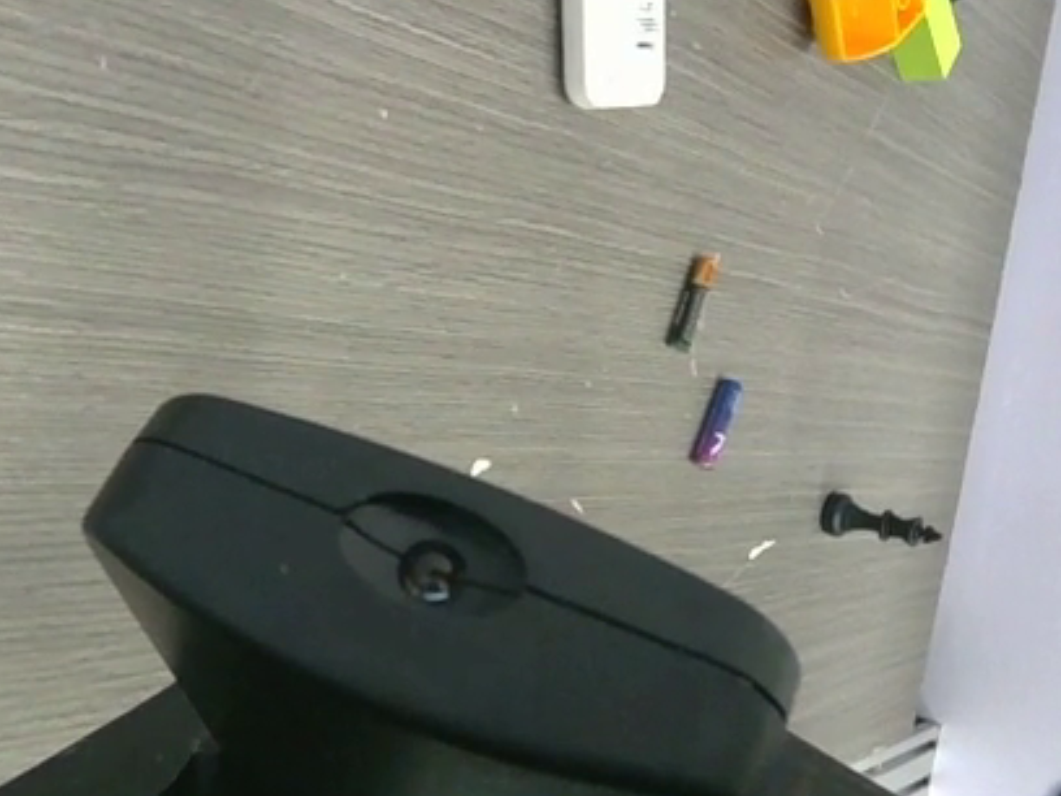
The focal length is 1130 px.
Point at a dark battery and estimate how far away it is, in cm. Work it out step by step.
Position in the image: (721, 404)
Edge pixels: (702, 463), (732, 380)
Size in pixels = sqrt((732 - 702)^2 + (463 - 380)^2) = 88 px
Actual size: about 4.2 cm
Distance = focal length * actual size / size in pixels = 1130 * 4.2 / 88 = 53.9 cm
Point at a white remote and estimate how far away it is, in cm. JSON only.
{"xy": [599, 63], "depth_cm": 39.9}
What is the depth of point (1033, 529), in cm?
78.3
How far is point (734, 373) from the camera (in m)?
0.540
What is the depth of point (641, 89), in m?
0.418
